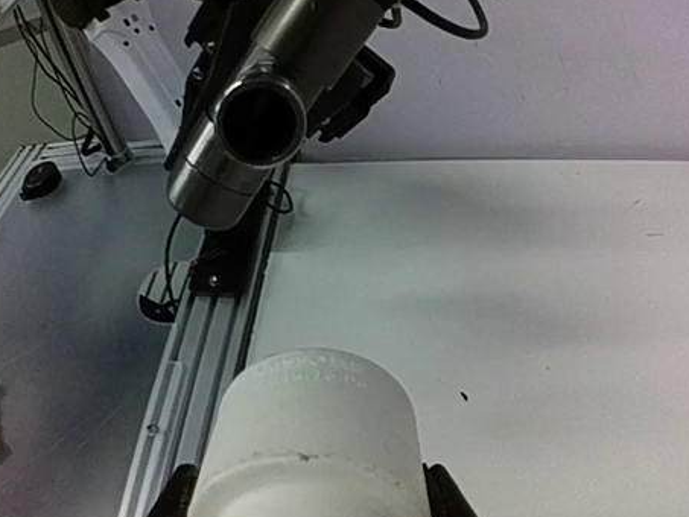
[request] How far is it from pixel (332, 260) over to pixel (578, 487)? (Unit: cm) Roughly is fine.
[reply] 39
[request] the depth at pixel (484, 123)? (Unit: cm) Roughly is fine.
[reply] 72
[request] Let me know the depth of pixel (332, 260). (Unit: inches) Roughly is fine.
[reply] 26
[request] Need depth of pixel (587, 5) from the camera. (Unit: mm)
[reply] 563
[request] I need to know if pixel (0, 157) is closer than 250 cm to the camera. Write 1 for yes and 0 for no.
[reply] 1
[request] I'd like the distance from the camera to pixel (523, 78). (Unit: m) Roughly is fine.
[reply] 0.66
